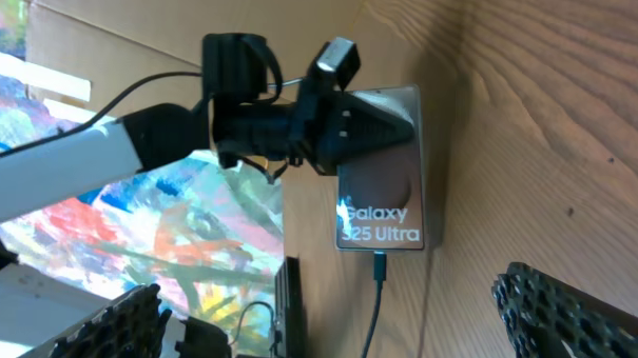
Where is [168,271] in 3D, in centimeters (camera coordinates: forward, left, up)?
(113.6, 50.4, -30.8)

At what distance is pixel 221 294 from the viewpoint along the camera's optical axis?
1225 mm

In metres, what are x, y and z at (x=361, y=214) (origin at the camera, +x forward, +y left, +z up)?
(0.312, -0.038, -0.032)

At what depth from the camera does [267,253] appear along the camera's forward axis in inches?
44.20

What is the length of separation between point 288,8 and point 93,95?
1.617ft

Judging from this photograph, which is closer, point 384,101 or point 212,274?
point 384,101

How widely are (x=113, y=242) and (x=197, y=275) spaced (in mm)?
282

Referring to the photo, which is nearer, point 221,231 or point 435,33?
point 435,33

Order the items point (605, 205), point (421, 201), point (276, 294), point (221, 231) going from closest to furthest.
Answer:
point (605, 205), point (421, 201), point (276, 294), point (221, 231)

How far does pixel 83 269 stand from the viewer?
109.2 centimetres

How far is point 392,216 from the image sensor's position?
298 millimetres

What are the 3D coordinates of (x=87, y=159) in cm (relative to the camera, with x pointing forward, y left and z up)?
(29.6, 20.3, 1.7)

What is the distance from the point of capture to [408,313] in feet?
0.976

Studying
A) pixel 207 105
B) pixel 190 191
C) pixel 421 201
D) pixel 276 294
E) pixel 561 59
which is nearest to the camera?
pixel 561 59

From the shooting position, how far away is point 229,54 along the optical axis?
13.05 inches

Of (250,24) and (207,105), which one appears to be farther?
(250,24)

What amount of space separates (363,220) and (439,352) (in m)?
0.118

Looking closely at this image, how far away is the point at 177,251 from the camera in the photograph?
1.085m

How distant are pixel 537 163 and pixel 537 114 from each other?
37mm

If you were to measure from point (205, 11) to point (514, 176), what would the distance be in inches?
27.13

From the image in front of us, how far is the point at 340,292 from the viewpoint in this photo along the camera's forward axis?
0.424m

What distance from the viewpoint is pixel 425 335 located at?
0.272 m

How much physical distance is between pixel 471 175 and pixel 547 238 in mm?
83
